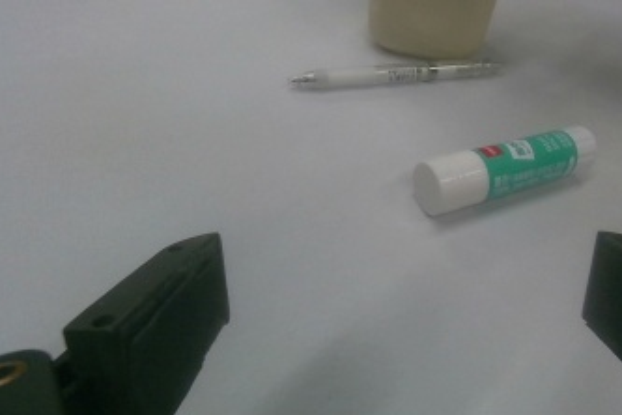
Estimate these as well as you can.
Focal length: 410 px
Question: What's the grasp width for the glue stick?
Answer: 0.9 inches

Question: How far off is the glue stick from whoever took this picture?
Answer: 7.1 inches

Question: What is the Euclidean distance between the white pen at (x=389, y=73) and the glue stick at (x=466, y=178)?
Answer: 4.4 inches

